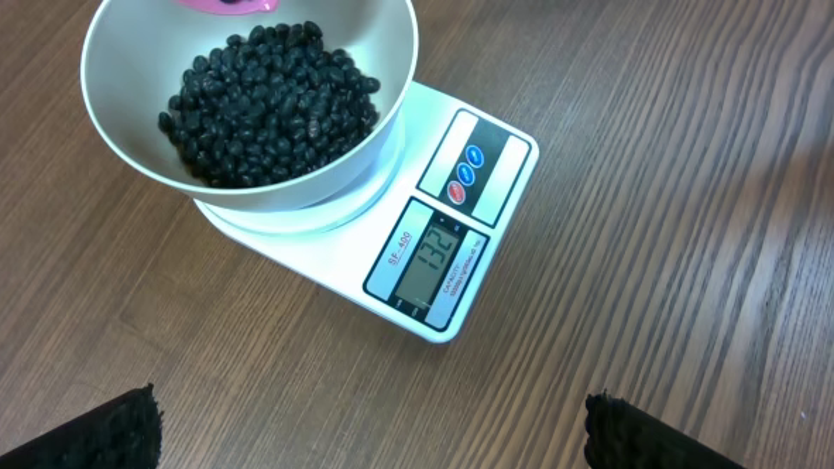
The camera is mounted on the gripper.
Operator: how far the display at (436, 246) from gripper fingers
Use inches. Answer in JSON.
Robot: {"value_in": 7.6}
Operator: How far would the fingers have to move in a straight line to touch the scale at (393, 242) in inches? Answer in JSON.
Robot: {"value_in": 7.4}
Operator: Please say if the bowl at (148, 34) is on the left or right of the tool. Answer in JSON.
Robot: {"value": "left"}
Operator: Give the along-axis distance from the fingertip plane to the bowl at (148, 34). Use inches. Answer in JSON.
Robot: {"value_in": 8.5}
